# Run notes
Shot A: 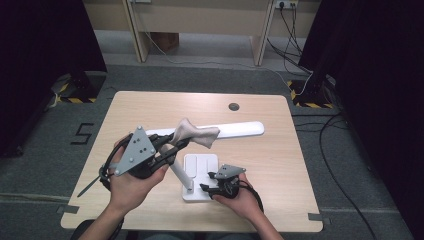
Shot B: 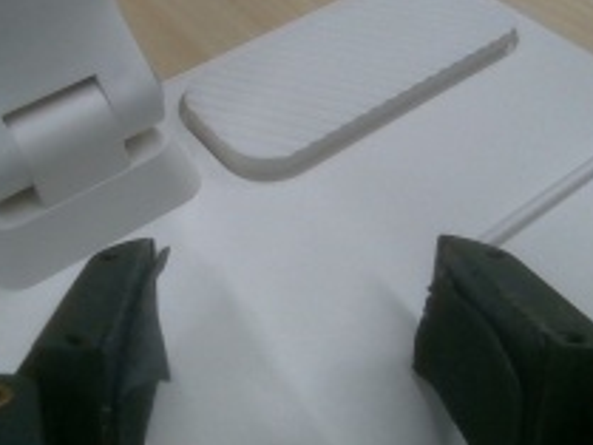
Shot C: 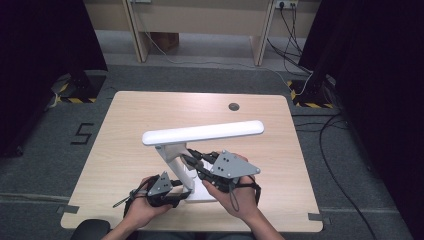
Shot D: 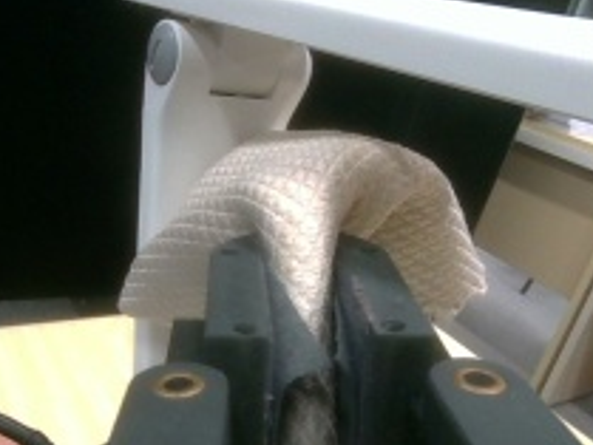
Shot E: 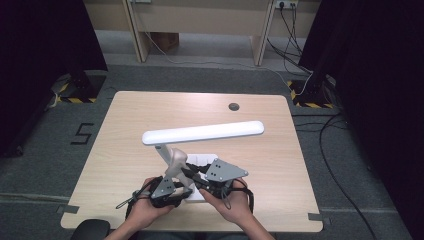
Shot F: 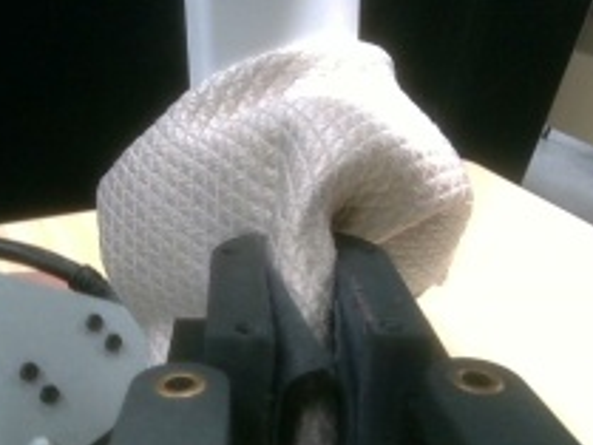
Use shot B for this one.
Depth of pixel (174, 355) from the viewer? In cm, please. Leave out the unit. 10.7
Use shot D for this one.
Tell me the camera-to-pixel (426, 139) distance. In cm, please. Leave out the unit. 139.4
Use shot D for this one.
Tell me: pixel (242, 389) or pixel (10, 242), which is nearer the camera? pixel (242, 389)
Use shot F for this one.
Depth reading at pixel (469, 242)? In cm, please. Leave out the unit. 52.8
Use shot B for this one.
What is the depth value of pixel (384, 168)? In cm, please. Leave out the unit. 13.6
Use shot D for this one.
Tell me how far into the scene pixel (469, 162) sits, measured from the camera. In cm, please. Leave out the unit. 150.5
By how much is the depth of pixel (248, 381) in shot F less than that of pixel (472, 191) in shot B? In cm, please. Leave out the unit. 6.0
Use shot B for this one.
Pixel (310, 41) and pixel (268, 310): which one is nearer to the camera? pixel (268, 310)
